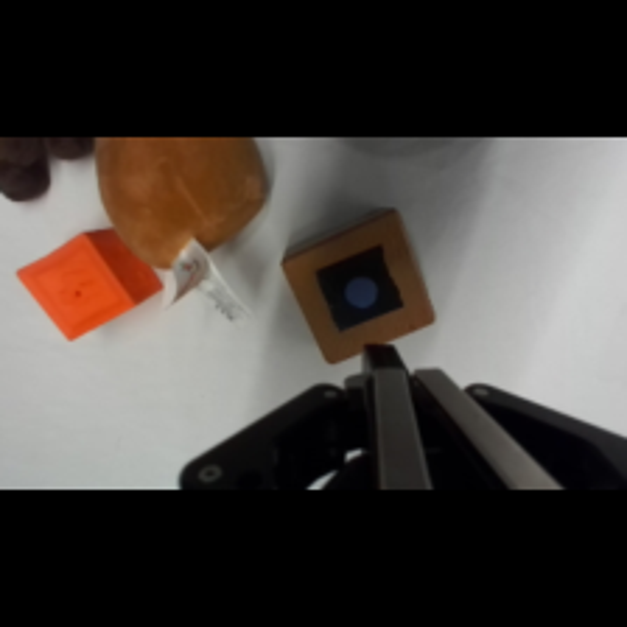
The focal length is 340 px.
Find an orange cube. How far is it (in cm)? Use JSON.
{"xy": [88, 284], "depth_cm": 22.8}
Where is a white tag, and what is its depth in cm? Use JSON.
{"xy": [211, 284], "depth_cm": 20.5}
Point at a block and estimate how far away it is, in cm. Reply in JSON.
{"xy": [359, 286], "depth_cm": 24.2}
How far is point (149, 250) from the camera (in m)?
0.202
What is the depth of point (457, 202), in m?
0.264
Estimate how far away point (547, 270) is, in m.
0.281
